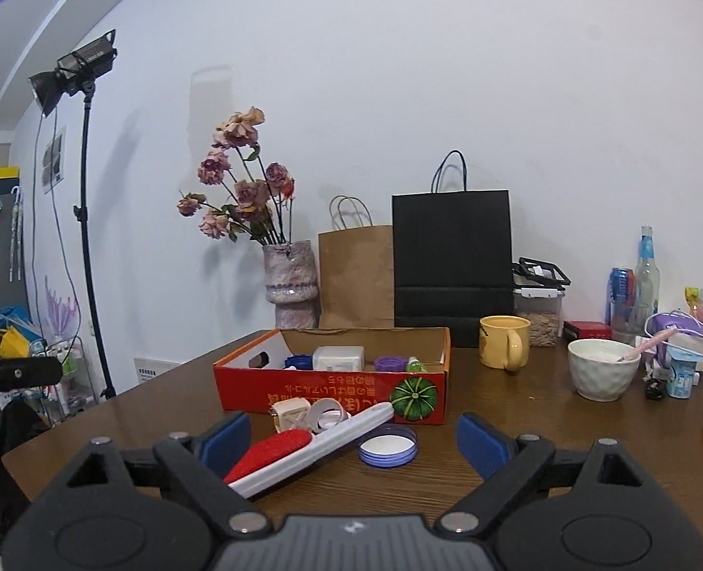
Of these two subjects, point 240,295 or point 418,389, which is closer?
point 418,389

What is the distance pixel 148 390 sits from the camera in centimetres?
58.6

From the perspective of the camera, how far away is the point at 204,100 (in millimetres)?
1049

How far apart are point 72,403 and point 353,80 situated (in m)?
2.03

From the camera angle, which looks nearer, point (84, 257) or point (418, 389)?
point (418, 389)

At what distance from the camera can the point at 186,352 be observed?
122.9 cm

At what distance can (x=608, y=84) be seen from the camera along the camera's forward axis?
61.1 cm

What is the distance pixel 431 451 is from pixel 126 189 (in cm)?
149.0

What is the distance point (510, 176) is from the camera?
29.67 inches

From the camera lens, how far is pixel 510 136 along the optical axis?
0.74 m

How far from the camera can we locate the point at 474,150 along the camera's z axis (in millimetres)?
776

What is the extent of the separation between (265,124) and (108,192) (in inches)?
35.38

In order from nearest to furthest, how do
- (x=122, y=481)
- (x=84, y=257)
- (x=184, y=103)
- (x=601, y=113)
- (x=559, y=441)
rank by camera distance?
(x=122, y=481)
(x=559, y=441)
(x=601, y=113)
(x=84, y=257)
(x=184, y=103)

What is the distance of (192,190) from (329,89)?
1.846 ft

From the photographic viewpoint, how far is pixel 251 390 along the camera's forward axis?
475 millimetres

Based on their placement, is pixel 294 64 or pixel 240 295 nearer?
pixel 294 64

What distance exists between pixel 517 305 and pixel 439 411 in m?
0.38

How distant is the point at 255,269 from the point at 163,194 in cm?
51.3

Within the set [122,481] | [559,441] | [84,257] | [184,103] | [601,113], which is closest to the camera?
[122,481]

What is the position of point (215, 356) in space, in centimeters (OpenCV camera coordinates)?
(-31.5, 15.7, 78.0)

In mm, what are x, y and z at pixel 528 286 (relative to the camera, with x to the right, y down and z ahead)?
(359, -5, 671)

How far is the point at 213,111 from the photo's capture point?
1039 mm

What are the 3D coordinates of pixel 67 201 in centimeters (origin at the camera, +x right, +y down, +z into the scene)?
(-156.4, -52.6, 150.1)
